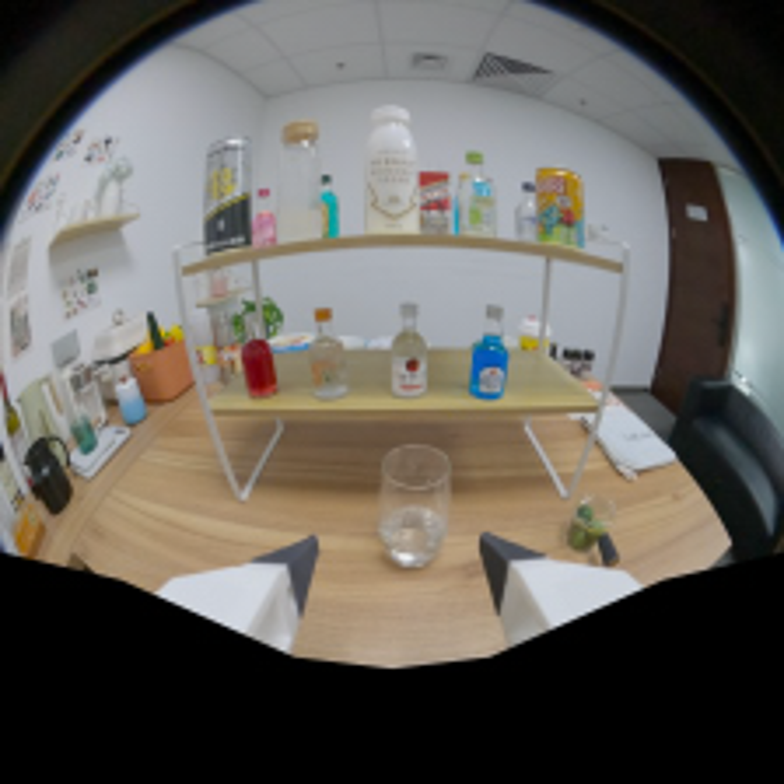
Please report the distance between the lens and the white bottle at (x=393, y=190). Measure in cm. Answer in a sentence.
The white bottle at (x=393, y=190) lies at roughly 23.0 cm from the camera.
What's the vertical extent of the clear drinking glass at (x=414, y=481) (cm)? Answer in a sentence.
The clear drinking glass at (x=414, y=481) rises 13.5 cm from the table.
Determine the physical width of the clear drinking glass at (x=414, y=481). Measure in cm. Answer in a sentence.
The width of the clear drinking glass at (x=414, y=481) is 6.0 cm.
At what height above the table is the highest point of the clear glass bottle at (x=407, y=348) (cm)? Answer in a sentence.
Measured up from the table, the highest point of the clear glass bottle at (x=407, y=348) is at 25.6 cm.
